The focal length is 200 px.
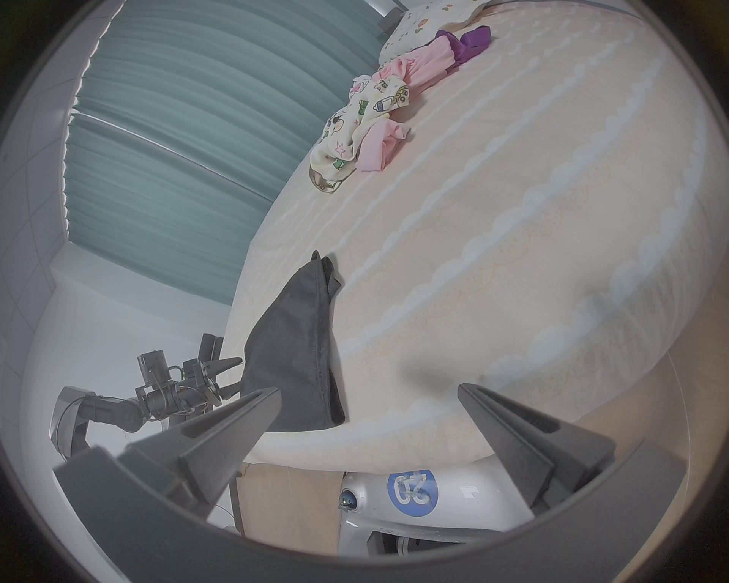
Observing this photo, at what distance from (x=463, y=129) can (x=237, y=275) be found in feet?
8.112

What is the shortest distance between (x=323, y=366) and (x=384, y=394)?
0.075 metres

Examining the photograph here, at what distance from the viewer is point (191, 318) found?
1.868 meters

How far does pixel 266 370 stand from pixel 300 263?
20.3 centimetres

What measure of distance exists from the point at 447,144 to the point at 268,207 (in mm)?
1801

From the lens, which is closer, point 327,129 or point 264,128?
point 327,129

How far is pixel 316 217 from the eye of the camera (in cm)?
39.7

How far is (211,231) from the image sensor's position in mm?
1572

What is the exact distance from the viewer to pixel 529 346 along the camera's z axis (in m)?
0.084

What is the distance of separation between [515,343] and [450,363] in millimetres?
41

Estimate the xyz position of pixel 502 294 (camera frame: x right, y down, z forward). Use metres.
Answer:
(0.083, 0.002, 0.103)

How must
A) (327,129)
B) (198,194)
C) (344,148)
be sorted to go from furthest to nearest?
1. (198,194)
2. (327,129)
3. (344,148)

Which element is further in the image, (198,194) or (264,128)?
(198,194)

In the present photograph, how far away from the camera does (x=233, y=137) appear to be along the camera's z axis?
1.063m

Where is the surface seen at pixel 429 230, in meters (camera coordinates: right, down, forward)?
(0.057, -0.054, 0.163)

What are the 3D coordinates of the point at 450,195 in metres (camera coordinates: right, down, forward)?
(0.077, -0.087, 0.157)

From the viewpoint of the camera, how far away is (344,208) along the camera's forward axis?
0.309 m

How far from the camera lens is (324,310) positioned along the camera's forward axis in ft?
0.760

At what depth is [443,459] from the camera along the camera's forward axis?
10.5 cm

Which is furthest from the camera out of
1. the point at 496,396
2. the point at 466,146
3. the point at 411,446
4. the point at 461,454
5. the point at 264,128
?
the point at 264,128

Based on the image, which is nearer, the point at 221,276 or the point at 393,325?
the point at 393,325

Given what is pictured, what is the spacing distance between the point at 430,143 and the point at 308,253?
10.46 inches

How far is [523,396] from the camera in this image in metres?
0.080
